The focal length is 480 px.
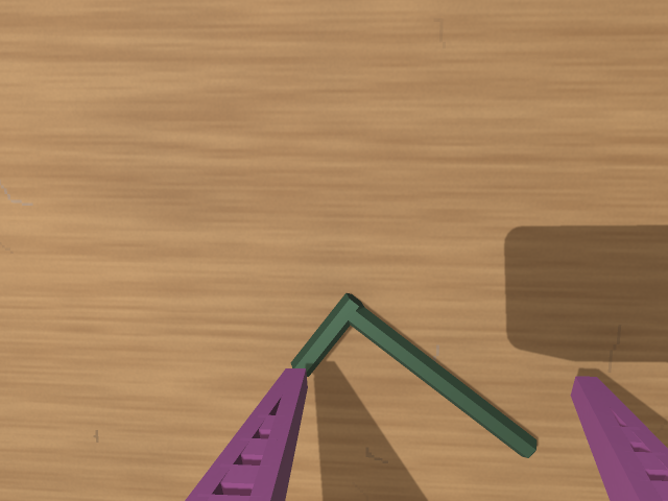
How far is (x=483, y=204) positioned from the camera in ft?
0.350

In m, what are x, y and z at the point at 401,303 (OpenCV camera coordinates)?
(0.016, 0.013, 0.113)

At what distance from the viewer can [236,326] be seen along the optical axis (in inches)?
4.69

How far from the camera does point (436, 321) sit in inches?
4.41

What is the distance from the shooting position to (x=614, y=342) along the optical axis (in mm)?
107

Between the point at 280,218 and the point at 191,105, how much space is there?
33 millimetres

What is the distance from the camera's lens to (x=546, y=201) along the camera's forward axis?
4.12 inches

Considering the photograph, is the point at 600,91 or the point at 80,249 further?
the point at 80,249

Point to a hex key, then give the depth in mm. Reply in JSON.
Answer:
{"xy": [413, 362], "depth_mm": 109}

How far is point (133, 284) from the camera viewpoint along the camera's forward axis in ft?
0.397

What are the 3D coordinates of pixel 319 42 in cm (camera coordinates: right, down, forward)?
(-0.3, -4.6, 10.6)

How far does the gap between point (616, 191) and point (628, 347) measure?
3.6 cm

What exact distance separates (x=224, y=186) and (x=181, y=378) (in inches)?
1.95

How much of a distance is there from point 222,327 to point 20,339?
2.08 inches

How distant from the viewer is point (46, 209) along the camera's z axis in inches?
4.77

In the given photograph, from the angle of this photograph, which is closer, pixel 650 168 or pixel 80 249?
pixel 650 168

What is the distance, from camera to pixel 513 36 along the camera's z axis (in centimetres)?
10.1
